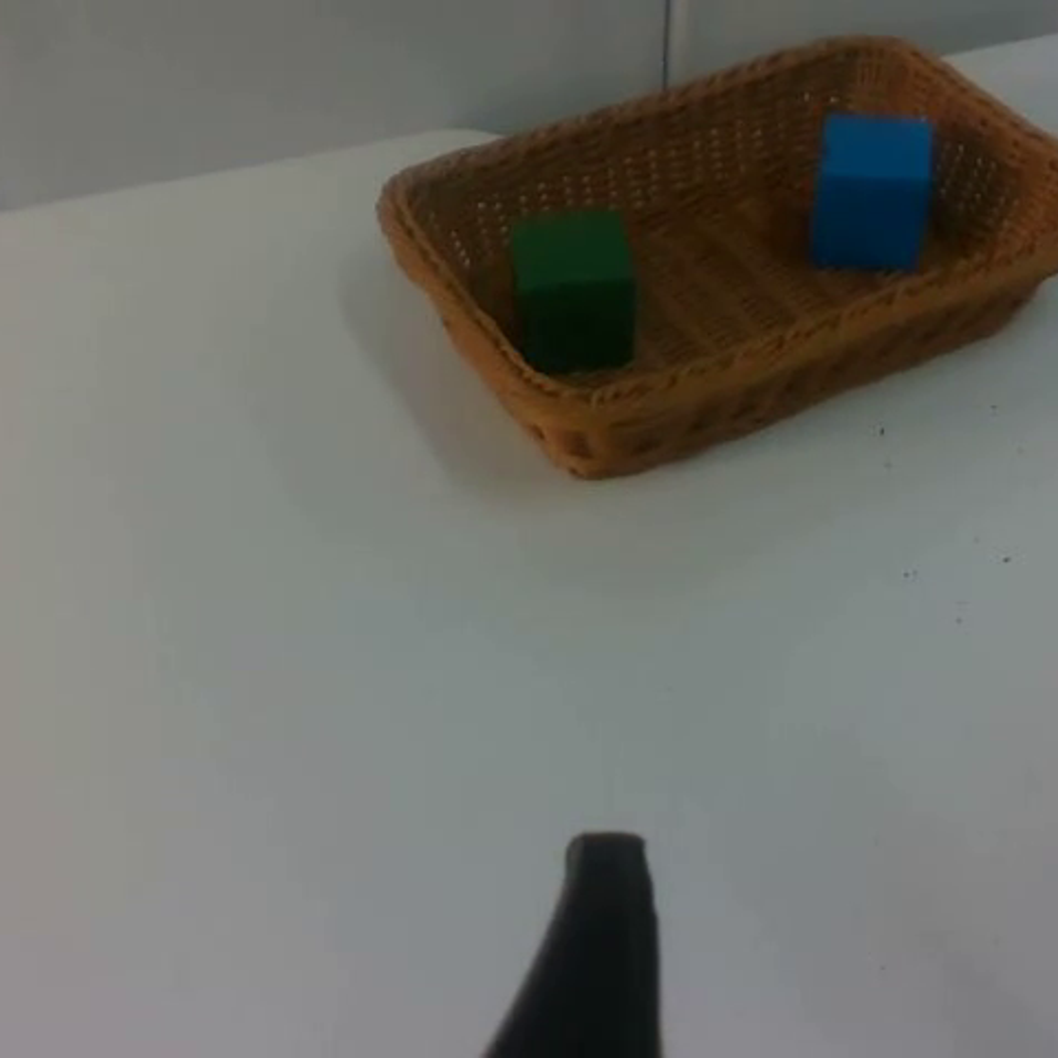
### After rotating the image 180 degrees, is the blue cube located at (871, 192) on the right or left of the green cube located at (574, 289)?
Left

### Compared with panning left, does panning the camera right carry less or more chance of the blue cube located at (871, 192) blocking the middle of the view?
More

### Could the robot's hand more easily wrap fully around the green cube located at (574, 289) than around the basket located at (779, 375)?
Yes

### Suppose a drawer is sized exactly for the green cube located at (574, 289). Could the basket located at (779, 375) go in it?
No

